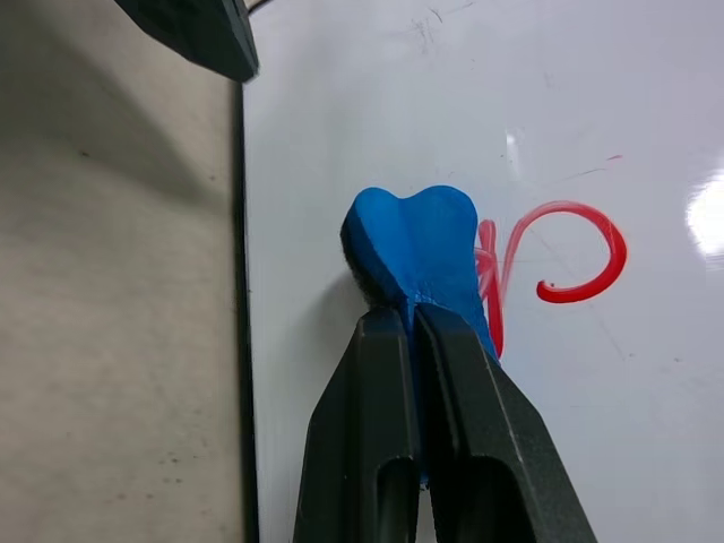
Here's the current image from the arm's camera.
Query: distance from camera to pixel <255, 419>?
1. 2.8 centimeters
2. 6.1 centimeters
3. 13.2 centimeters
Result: 3
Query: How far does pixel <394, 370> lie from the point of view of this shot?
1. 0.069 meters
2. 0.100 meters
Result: 1
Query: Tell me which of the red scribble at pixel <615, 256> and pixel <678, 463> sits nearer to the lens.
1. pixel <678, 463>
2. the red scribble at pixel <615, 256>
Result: 1
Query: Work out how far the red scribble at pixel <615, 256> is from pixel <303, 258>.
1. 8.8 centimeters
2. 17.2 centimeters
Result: 1
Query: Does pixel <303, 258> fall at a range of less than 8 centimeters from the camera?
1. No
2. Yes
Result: 1
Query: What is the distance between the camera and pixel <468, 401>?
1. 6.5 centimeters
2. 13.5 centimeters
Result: 1
